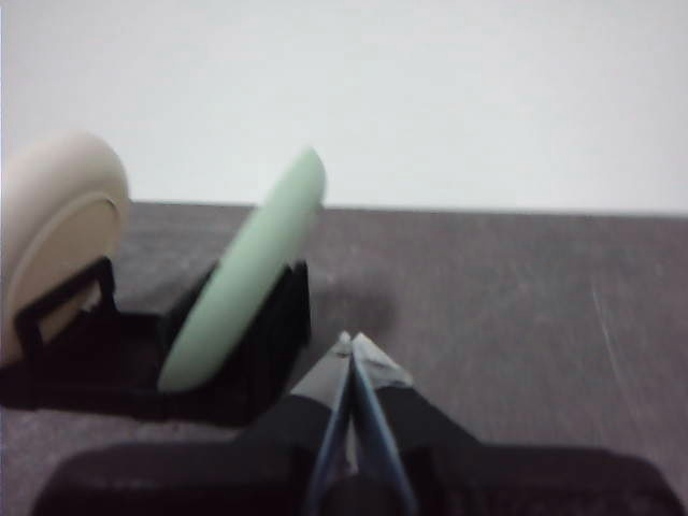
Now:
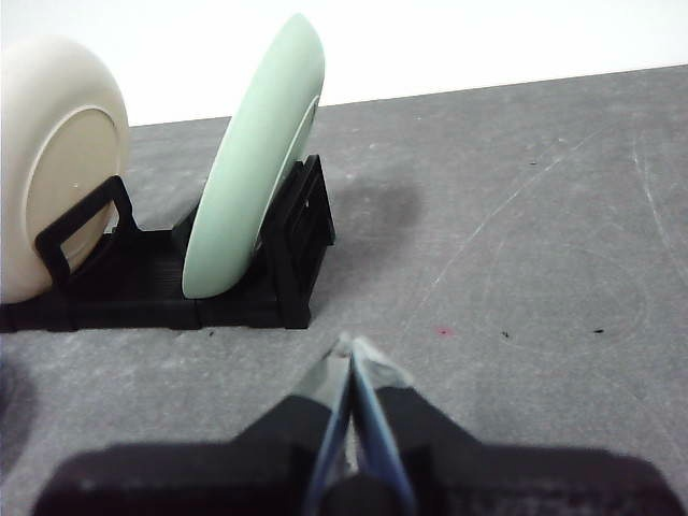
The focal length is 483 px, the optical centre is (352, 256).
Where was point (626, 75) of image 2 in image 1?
[588, 216]
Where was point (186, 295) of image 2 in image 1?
[160, 384]
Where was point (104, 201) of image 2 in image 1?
[88, 280]
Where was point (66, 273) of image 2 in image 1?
[38, 350]
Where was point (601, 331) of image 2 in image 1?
hidden
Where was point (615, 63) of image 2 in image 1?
[579, 204]
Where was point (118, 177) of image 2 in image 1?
[107, 258]
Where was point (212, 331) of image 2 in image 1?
[176, 426]
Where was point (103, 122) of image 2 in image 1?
[107, 209]
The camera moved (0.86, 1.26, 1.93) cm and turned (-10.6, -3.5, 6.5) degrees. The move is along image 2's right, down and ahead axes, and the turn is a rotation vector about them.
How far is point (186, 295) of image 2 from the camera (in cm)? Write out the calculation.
Match in image 1: (160, 384)
Lens distortion: small
Corrected for the turn = (160, 384) rotated by (10.6, 3.5, -6.5) degrees = (209, 308)
Parallax in x = 209 - 186 = 23 px
Pixels from centre = 209 - 352 = -143 px
Depth = (focal length · move right - pixels from centre · move ahead) / parallax = (483 · 0.86 - (-143) · 1.93) / 23 = (415.38 - (-275.99)) / 23 = 691.37 / 23 = 30.1 cm
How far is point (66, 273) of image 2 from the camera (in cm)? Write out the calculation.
Match in image 1: (38, 350)
Lens distortion: small
Corrected for the turn = (38, 350) rotated by (10.6, 3.5, -6.5) degrees = (92, 289)
Parallax in x = 92 - 66 = 26 px
Pixels from centre = 92 - 352 = -260 px
Depth = (focal length · move right - pixels from centre · move ahead) / parallax = (483 · 0.86 - (-260) · 1.93) / 26 = (415.38 - (-501.8)) / 26 = 917.18 / 26 = 35.3 cm
